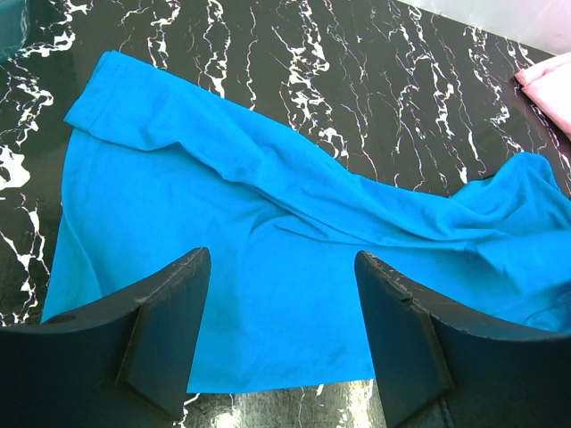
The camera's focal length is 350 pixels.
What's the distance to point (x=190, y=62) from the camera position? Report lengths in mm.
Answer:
About 375 millimeters.
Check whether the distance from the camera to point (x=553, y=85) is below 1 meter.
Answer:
yes
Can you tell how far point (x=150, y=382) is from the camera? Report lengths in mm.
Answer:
Its depth is about 88 millimeters.
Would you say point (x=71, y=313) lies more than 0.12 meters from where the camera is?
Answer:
no
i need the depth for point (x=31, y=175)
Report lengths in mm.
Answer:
I'd say 272 millimeters.
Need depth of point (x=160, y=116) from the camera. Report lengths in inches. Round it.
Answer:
Approximately 13 inches.
